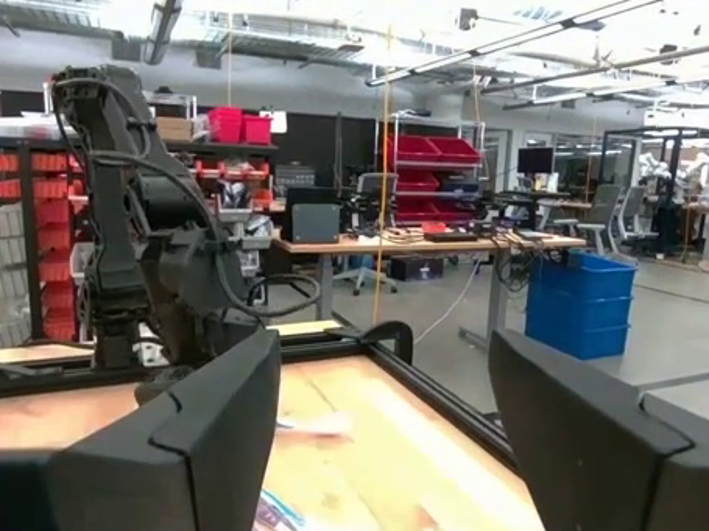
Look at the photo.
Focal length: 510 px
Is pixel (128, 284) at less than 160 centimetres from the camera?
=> Yes.
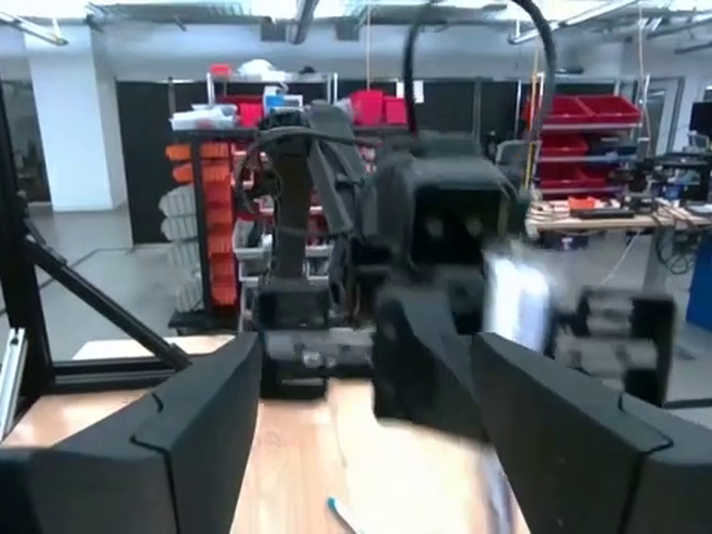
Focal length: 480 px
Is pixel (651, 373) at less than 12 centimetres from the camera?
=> No.
